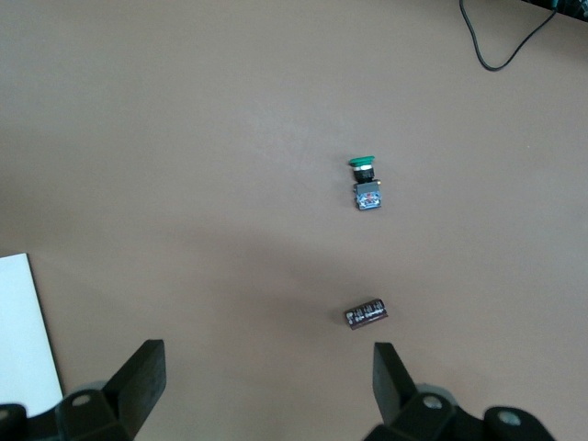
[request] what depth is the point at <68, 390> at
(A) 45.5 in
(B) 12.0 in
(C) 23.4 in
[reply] (C) 23.4 in
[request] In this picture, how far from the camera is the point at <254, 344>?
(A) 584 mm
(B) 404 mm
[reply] (A) 584 mm
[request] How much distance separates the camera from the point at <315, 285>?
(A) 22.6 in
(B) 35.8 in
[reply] (A) 22.6 in
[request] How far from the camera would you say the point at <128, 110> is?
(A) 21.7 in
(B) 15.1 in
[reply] (A) 21.7 in
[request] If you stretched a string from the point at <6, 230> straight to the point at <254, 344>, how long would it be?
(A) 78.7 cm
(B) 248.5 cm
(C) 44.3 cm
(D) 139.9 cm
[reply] (C) 44.3 cm
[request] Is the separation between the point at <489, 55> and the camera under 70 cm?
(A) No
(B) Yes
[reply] (B) Yes
